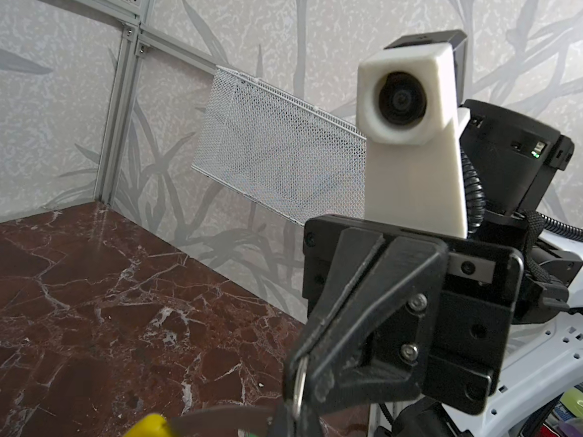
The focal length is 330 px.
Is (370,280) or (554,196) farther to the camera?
(554,196)

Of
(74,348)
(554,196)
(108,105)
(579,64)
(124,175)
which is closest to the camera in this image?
(74,348)

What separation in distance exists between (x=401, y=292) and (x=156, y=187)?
0.78 meters

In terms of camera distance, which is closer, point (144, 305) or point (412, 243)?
point (412, 243)

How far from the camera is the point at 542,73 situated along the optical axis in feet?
1.79

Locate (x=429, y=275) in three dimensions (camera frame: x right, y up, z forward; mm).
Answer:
(56, -21, 133)

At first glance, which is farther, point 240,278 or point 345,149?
point 240,278

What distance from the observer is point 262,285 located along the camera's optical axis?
0.78 meters

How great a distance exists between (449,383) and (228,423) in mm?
96

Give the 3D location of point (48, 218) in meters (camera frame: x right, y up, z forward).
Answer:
(-0.471, -0.001, 0.655)

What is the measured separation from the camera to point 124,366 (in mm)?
448

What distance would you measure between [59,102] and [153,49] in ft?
0.70

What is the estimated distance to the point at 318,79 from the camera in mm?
654

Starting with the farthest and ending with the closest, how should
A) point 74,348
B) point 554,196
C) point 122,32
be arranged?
1. point 122,32
2. point 554,196
3. point 74,348

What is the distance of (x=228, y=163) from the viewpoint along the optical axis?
2.275 ft

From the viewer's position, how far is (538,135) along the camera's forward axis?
0.607 feet

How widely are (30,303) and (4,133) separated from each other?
0.990ft

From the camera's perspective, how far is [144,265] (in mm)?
649

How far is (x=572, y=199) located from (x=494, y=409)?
1.325ft

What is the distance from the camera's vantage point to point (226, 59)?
69.8 centimetres

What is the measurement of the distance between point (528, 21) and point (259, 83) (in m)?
0.45

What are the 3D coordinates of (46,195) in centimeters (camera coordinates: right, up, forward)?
(-51.3, 4.4, 70.9)

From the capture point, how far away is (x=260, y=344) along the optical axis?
58.7cm
